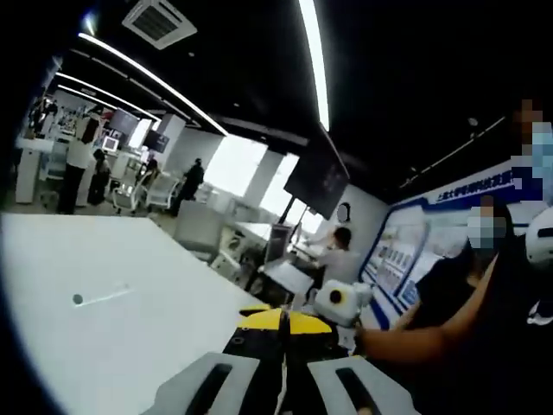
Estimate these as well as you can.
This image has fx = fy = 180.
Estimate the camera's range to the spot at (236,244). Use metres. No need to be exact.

The camera is 2.3 metres from the spot at (236,244).

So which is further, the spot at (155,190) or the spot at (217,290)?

The spot at (155,190) is further.

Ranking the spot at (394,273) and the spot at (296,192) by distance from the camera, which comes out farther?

The spot at (394,273).

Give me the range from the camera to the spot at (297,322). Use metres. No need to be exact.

Its depth is about 0.1 metres.

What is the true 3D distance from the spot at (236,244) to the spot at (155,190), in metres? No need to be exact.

~1.6 metres

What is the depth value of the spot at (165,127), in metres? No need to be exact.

Its depth is about 4.3 metres.

